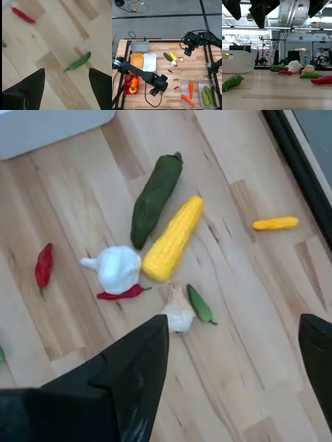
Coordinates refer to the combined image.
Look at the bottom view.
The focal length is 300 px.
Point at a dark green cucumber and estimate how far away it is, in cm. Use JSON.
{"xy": [154, 197], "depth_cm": 37.4}
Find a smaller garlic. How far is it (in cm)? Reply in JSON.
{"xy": [178, 317], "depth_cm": 35.5}
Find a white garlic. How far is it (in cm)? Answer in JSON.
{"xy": [119, 268], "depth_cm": 33.8}
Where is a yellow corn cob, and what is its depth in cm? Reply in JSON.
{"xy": [173, 239], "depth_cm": 36.7}
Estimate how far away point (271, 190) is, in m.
0.43
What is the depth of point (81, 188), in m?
0.39
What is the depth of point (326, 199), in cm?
42.1
